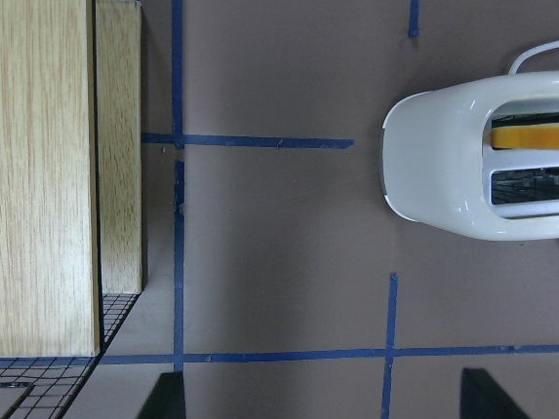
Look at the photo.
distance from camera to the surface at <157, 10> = 44.7 centimeters.
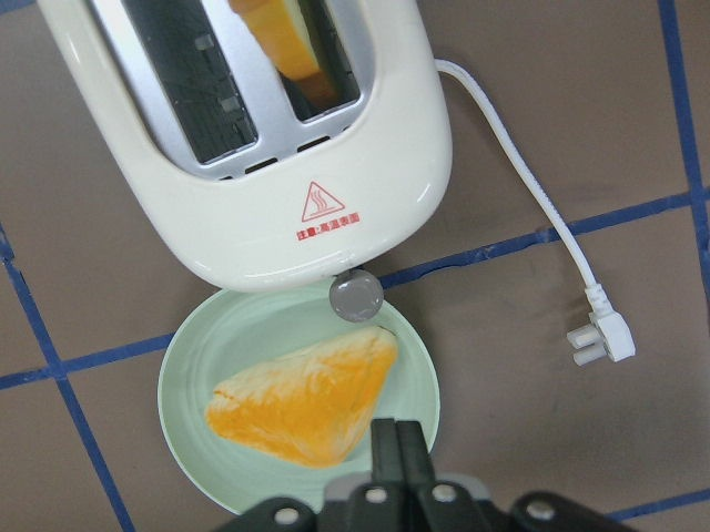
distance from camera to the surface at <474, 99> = 33.2 centimeters.
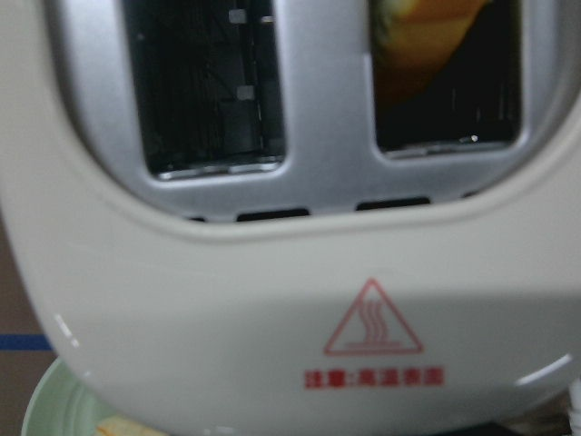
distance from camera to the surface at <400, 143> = 8.2 centimeters.
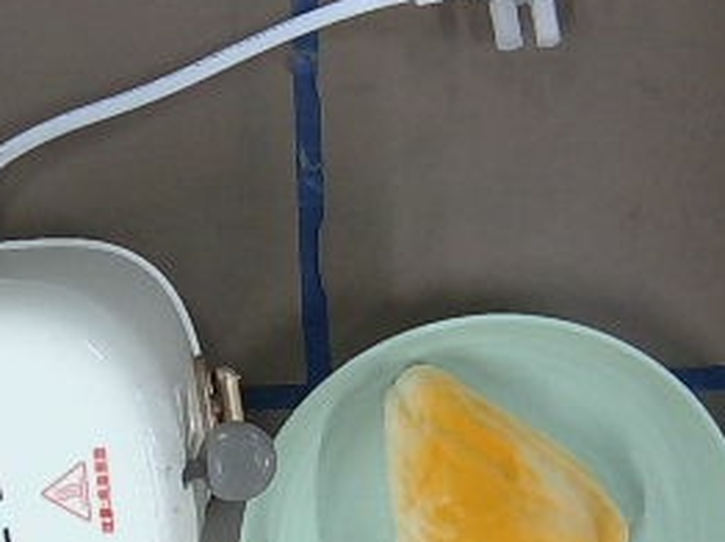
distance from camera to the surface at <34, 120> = 49.1 centimeters.
